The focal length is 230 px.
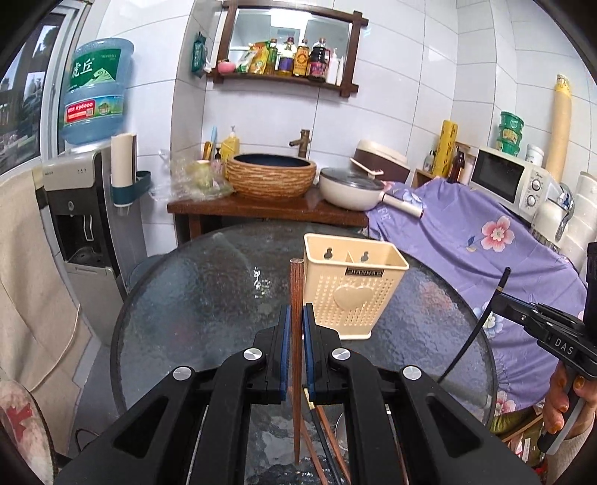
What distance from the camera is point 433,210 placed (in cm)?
89.8

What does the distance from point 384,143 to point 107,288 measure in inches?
61.98

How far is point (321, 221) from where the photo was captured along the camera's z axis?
0.873 meters

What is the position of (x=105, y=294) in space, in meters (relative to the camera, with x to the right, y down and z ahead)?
(-0.781, 0.176, 0.668)

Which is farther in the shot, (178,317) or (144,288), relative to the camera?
(144,288)

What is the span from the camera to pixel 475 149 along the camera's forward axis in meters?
0.900

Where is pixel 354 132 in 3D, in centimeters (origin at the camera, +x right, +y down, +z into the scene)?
(31.4, -66.4, 113.4)

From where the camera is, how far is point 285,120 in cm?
106.7

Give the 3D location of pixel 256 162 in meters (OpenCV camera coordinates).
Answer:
(-0.205, -0.437, 1.057)

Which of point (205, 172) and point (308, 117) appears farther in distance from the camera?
point (308, 117)

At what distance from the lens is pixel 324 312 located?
32.8 centimetres

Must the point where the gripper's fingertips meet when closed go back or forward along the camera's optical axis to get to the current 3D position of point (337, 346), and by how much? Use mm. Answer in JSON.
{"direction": "back", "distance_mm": 46}

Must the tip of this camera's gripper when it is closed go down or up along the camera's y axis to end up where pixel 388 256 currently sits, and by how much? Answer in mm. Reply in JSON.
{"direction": "up", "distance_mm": 27}

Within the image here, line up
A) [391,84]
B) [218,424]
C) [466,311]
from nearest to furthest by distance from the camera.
1. [218,424]
2. [466,311]
3. [391,84]

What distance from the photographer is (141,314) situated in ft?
1.087

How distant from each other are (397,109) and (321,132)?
19.78 inches

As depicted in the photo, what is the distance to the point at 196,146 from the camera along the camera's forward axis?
1.005m

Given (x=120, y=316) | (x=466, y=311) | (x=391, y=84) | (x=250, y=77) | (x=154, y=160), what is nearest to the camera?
(x=120, y=316)

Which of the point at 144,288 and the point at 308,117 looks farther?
the point at 308,117

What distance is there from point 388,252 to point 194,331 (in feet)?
1.117

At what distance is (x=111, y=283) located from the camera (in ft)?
2.124

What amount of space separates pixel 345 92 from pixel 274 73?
1.232ft

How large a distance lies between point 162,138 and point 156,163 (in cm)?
10.4

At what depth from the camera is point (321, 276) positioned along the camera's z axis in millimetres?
288

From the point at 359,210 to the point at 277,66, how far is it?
32.00 inches

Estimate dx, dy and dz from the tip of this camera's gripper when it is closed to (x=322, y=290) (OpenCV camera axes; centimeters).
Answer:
(3.3, 1.7, 17.2)

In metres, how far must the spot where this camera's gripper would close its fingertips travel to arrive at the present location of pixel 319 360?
0.056
